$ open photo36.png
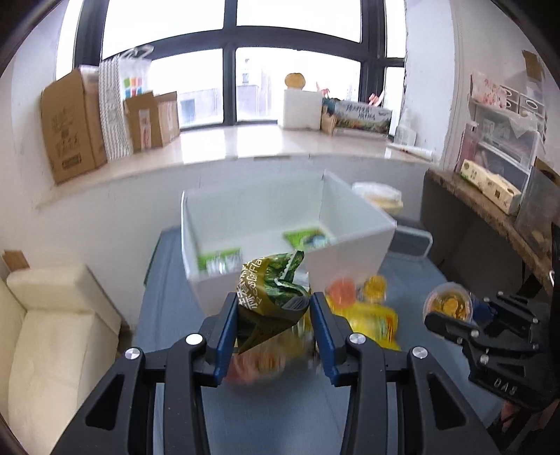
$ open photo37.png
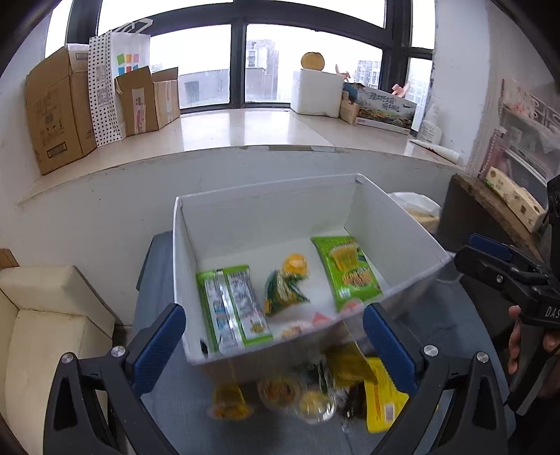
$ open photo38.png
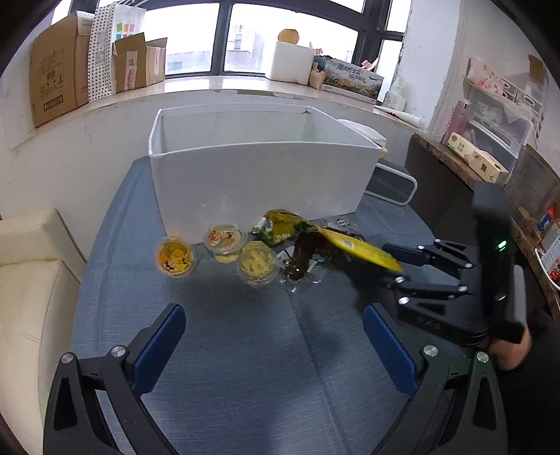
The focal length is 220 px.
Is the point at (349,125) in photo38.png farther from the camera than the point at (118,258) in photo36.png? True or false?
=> false
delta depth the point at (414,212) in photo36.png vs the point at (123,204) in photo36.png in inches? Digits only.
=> 10.1
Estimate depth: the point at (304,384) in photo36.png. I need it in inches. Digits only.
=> 8.5
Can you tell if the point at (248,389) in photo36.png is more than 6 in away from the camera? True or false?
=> true
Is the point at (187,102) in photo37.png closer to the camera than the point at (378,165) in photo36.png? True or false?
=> false
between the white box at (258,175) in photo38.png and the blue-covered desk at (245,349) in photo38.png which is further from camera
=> white box
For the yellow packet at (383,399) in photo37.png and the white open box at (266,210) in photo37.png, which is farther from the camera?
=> white open box
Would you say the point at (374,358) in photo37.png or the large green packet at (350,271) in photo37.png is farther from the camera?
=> large green packet at (350,271) in photo37.png
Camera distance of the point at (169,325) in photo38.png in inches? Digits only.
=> 3.5
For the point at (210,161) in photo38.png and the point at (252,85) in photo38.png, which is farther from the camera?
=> point at (252,85) in photo38.png
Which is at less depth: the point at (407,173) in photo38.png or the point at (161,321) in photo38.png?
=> point at (161,321) in photo38.png
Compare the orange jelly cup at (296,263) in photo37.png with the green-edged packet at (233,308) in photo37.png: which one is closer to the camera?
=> green-edged packet
